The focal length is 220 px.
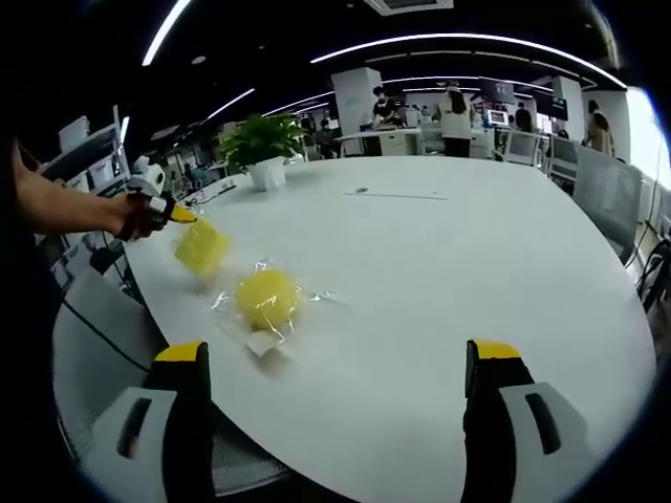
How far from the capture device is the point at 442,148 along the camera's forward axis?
264.3cm

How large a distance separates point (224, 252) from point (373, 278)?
26.0 centimetres

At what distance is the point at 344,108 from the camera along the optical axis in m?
4.645

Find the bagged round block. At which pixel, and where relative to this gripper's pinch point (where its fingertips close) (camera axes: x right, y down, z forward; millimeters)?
[266, 298], offset (-93, 3, 118)

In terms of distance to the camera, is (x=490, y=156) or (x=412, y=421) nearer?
(x=412, y=421)

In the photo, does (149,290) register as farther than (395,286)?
Yes

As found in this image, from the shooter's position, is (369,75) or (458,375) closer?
(458,375)

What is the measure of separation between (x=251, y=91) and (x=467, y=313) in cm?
602.6

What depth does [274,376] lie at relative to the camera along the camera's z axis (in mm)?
189

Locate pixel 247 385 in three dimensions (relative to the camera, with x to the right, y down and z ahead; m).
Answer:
(-0.090, 0.140, 0.181)

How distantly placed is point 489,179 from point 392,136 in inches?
102.95

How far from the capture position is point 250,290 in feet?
0.861

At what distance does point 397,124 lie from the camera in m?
3.517

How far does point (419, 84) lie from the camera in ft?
15.100

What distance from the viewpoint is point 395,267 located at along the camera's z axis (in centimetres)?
31.7

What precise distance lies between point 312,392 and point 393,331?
4.14 inches

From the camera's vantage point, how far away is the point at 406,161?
99.6 centimetres

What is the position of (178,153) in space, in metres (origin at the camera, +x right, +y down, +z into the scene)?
(-4.441, -2.665, 4.636)
